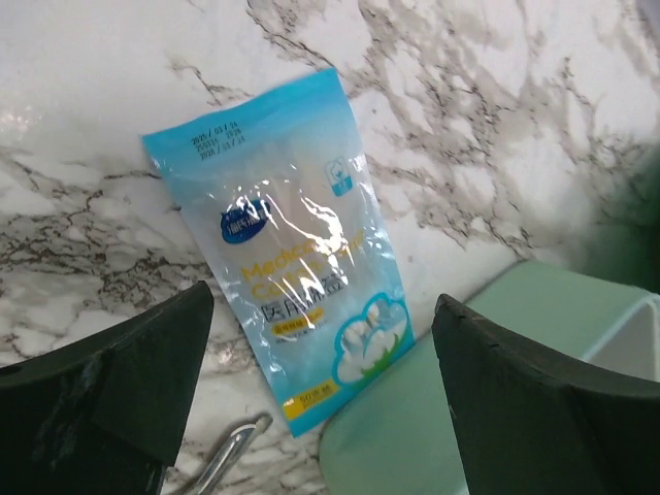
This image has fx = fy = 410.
Need to know if the point at 177,78 is further from the camera than the point at 430,196.
no
Distance of the point at 430,196 relative to the point at 76,380? Report lengths in mm. Leave out the unit.
206
how about the point at 373,37, is it farther than 320 mm from the camera
no
The point at 76,380 — depth? Report lengths in mm. Leave out the unit.
77
